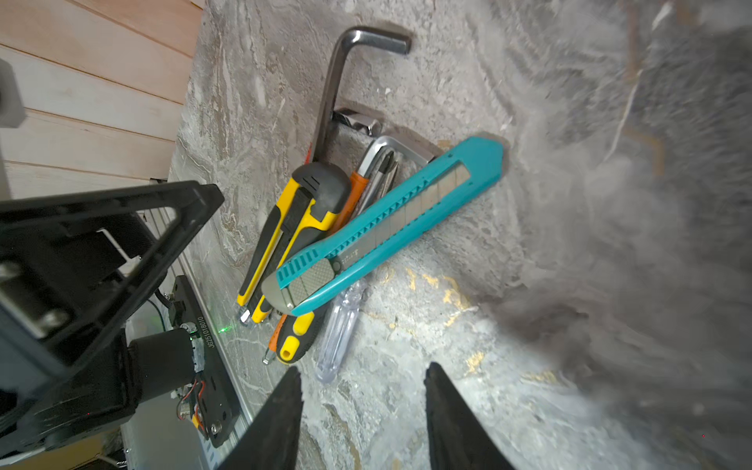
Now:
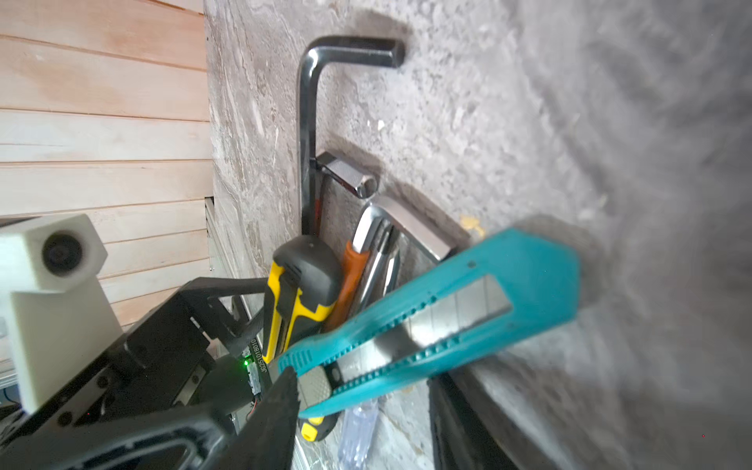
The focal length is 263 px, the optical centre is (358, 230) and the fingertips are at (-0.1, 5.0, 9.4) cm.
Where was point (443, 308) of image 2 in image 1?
[428, 190]
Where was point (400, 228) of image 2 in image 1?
[400, 149]
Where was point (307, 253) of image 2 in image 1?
[326, 168]
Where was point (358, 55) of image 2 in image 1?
[383, 41]
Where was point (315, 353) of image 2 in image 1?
[321, 249]
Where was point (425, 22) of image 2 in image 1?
[425, 32]
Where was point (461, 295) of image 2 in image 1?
[440, 179]
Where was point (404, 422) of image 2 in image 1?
[382, 309]
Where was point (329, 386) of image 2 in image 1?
[333, 271]
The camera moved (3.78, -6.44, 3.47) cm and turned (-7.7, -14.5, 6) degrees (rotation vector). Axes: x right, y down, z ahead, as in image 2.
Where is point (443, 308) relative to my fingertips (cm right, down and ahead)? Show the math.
In image 1: (428, 190)
Lens distortion: small
Without the rotation = (428, 190) rotated by (7.7, 14.5, -6) degrees = (503, 134)
Disparity in y = 134 - 308 = -174 px
Pixels from centre = 134 - 230 = -96 px
Depth = (focal length * move down - pixels from centre * move ahead) / disparity = (263 * (-6.44) - (-96) * 3.47) / (-174) = (-1693.72 - (-333.12)) / (-174) = -1360.6 / (-174) = 7.8 cm
Right of the camera = (x - centre x) * depth / focal length = (443 - 358) * 7.8 / 263 = 2.5 cm
Down from the camera = (y - centre y) * depth / focal length = (308 - 230) * 7.8 / 263 = 2.3 cm
Offset = (right, down, depth) - fingertips = (2.5, 2.3, 7.8) - (-0.1, 5.0, 9.4) = (2.6, -2.7, -1.6) cm
Is that point where the fingertips would close? no
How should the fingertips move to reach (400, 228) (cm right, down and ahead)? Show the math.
In image 1: (400, 149)
Lens distortion: small
Without the rotation = (400, 149) rotated by (7.7, 14.5, -6) degrees = (465, 92)
Disparity in y = 92 - 228 = -136 px
Pixels from centre = 92 - 230 = -138 px
Depth = (focal length * move down - pixels from centre * move ahead) / disparity = (263 * (-6.44) - (-138) * 3.47) / (-136) = (-1693.72 - (-478.86)) / (-136) = -1214.86 / (-136) = 8.9 cm
Right of the camera = (x - centre x) * depth / focal length = (400 - 358) * 8.9 / 263 = 1.4 cm
Down from the camera = (y - centre y) * depth / focal length = (228 - 230) * 8.9 / 263 = -0.1 cm
Offset = (right, down, depth) - fingertips = (1.4, -0.1, 8.9) - (-0.1, 5.0, 9.4) = (1.5, -5.1, -0.5) cm
Is that point where the fingertips would close? no
